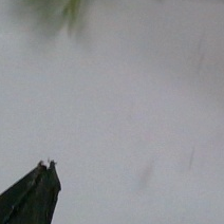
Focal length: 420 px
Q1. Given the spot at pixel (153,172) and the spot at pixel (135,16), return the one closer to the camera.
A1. spot at pixel (153,172)

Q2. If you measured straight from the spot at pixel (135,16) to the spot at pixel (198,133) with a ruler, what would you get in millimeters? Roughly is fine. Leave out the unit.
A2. 249

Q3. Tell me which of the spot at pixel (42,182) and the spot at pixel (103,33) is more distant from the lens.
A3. spot at pixel (103,33)

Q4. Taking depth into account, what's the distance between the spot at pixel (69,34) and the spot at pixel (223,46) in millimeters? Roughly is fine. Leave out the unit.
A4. 211

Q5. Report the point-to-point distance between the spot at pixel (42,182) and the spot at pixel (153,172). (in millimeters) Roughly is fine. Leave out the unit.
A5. 320

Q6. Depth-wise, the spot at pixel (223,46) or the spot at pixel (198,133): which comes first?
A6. spot at pixel (198,133)

